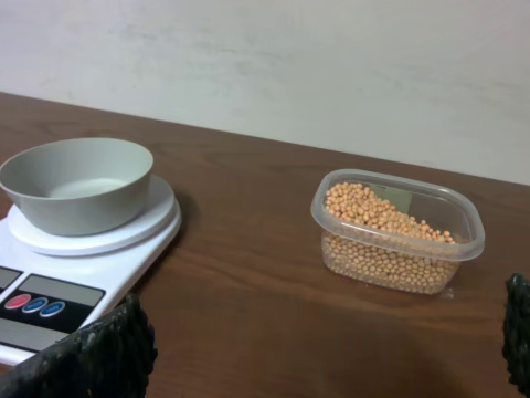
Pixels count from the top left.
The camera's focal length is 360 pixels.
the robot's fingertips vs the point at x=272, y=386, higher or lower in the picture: higher
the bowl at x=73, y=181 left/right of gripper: left
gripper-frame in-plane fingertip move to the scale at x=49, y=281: left 21.3 cm / down 10.6 cm
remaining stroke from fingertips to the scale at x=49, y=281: 15.4 cm
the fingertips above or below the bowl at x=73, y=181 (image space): below
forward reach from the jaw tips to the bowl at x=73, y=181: 26.1 cm
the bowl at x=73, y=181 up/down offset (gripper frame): down 6.4 cm
